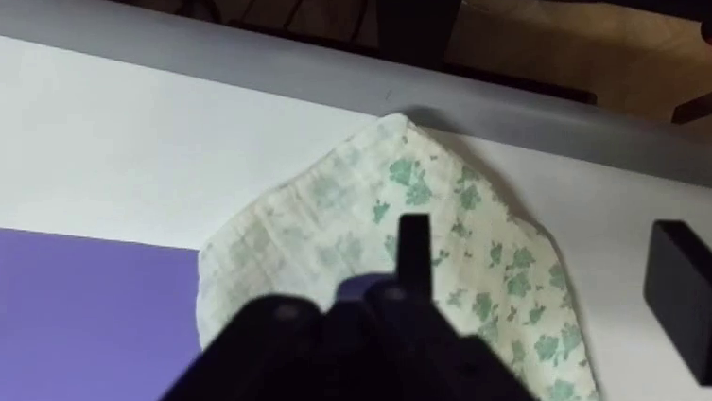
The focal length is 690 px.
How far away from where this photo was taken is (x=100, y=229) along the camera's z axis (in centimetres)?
39.7

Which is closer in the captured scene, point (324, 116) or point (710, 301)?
point (710, 301)

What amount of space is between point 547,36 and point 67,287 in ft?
3.184

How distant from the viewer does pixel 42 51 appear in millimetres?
403

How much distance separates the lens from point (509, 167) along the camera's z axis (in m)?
0.389

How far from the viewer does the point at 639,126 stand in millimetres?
389

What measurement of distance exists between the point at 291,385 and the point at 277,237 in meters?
0.284

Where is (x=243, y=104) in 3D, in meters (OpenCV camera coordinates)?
(-0.063, -0.054, 0.397)

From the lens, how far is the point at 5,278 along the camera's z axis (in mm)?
399

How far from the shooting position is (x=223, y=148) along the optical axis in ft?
1.300

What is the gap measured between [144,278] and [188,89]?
0.108 metres

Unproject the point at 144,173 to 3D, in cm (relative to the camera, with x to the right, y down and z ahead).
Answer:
(-11.7, -1.5, 39.7)

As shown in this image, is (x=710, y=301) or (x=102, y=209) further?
(x=102, y=209)

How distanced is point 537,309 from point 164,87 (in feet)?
0.799

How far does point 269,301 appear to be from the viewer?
12.0 cm

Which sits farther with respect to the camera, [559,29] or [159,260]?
[559,29]

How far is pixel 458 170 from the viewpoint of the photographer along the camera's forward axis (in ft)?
1.272

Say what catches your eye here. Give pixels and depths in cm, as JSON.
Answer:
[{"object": "towel", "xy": [471, 242], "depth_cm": 38.8}]
